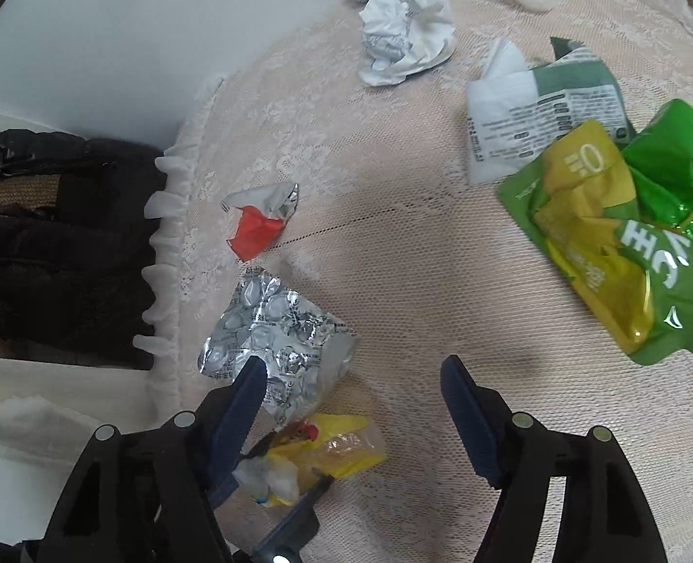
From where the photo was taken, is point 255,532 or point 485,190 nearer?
point 485,190

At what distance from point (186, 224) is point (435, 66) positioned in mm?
284

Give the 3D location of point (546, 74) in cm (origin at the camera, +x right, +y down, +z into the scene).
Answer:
(8.5, -8.9, 8.3)

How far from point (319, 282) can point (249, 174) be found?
132mm

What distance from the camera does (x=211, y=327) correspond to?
0.236 metres

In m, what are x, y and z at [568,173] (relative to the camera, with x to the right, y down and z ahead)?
(0.090, -0.044, 0.091)

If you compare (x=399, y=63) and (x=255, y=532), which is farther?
(x=255, y=532)

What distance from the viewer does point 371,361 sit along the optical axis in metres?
0.154

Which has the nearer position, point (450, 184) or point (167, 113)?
point (450, 184)

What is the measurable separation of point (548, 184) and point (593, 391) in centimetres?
9.4

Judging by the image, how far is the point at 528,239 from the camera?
12.1 cm

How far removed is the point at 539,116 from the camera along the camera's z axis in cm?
9.7

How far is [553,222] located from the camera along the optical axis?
0.329ft

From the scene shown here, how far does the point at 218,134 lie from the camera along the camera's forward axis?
0.292 metres

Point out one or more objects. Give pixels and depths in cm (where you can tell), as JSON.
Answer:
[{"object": "black jacket", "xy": [53, 237]}, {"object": "silver blister pack", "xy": [276, 339], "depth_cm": 14.5}]

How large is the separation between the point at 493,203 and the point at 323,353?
112 mm

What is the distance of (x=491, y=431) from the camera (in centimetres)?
6.6

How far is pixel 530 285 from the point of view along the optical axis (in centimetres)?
11.7
